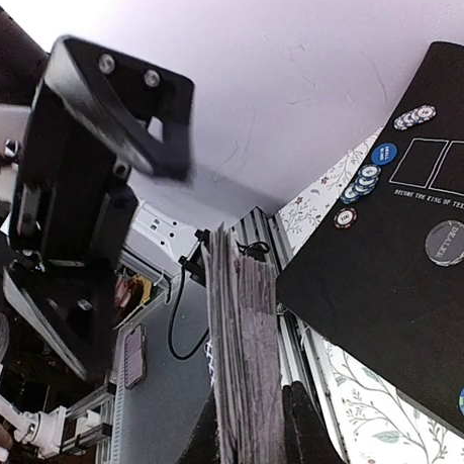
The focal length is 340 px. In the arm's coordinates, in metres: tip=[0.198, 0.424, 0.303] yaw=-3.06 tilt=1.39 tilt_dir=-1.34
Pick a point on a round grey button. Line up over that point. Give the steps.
Round grey button: at (448, 244)
Going straight down, the gripper lands at: (459, 454)
Error right in the picture ≈ 0.073 m (measured parallel to the ground, though from here the point appears left of the landing spot)
Error up in the picture ≈ 0.233 m
Picture right, in the arm's axes = (cos(yaw), sin(yaw)) = (cos(-3.06), sin(-3.06)) = (-0.997, -0.082)
Picture up, in the arm's axes = (-sin(yaw), cos(yaw)) = (0.082, -0.997)
Move = error right * picture right + error up * picture up = 0.073 * (-0.997, -0.082) + 0.233 * (0.082, -0.997) = (-0.054, -0.238) m
Target = tip + move = (0.198, 0.424) + (-0.054, -0.238) = (0.144, 0.186) m
Distance to move = sqrt((-0.054)^2 + (-0.238)^2) = 0.244 m
Lined up before moving (within 0.02 m)? 0.244 >= 0.02, so no
